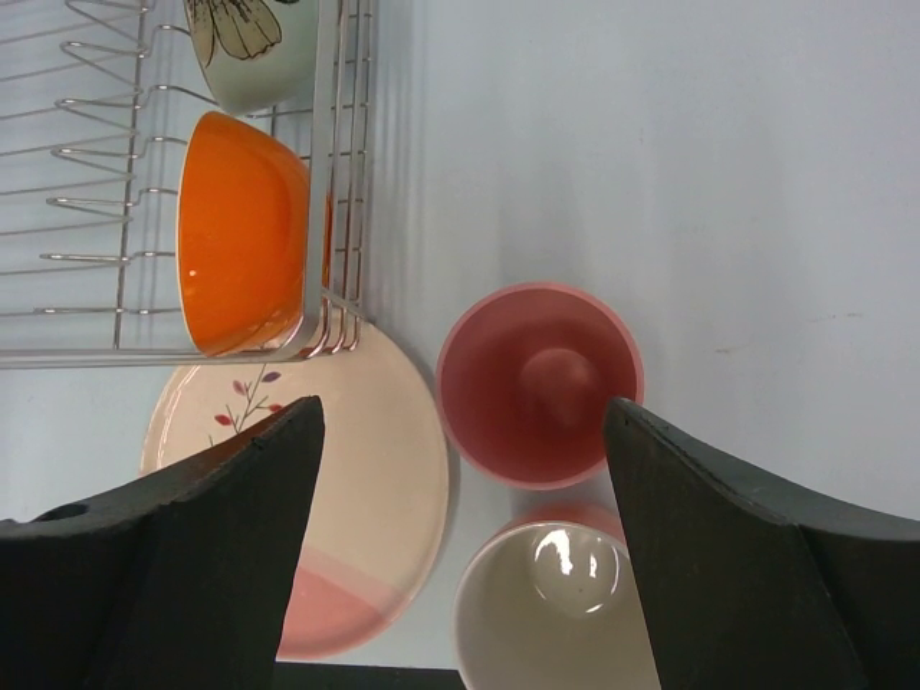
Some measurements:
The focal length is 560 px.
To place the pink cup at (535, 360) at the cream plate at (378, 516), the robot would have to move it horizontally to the left in the image.
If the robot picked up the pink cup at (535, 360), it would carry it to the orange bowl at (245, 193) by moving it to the left in the frame.
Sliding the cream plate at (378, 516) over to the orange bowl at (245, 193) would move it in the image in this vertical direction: up.
